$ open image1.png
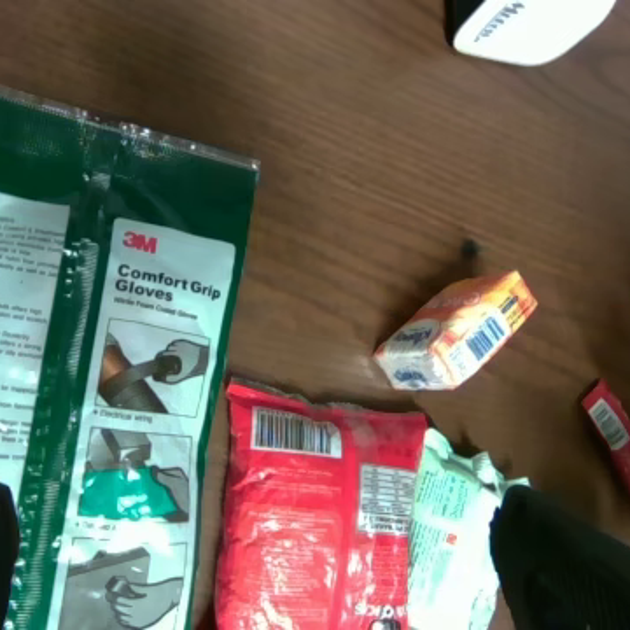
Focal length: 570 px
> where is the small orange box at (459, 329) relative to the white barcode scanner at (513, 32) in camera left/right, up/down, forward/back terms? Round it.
6 centimeters to the left, 18 centimeters down, 7 centimeters back.
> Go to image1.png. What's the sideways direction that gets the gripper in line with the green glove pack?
Left.
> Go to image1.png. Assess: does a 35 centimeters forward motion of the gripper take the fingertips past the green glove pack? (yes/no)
Yes.
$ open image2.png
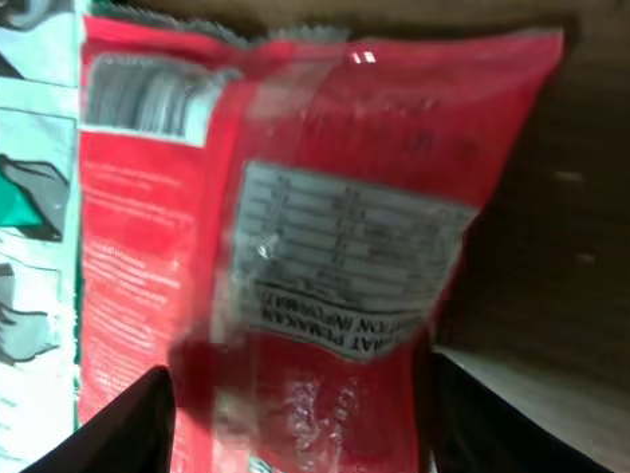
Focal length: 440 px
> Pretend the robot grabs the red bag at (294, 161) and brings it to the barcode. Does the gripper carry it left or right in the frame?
Left.
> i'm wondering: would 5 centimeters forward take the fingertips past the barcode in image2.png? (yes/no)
Yes.
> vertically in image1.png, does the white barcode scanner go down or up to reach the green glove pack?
Down.
